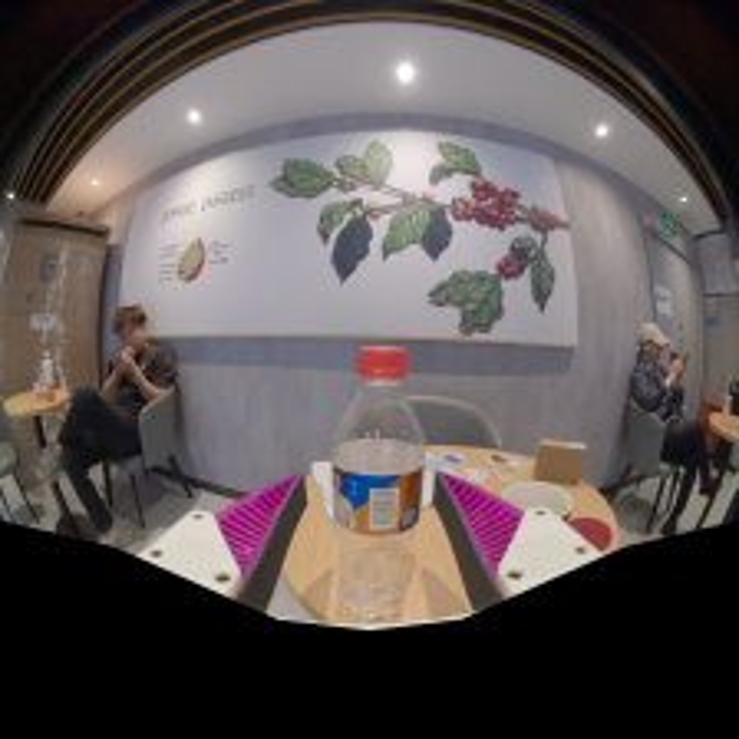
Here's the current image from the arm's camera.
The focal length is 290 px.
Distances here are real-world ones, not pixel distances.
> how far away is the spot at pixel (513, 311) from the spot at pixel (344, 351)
~0.878 m
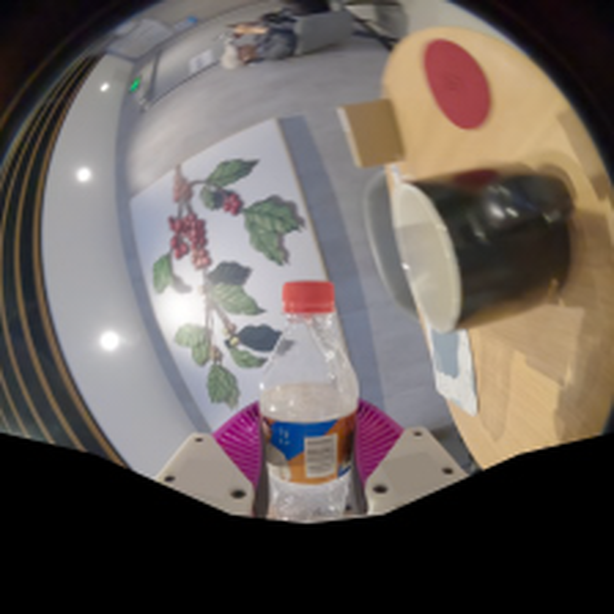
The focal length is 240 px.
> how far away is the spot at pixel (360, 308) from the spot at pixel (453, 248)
~1.264 m
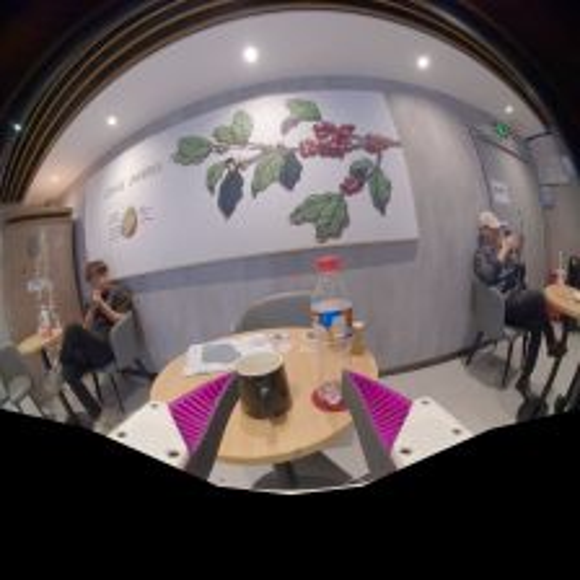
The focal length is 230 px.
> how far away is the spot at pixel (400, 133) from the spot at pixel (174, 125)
~1.804 m
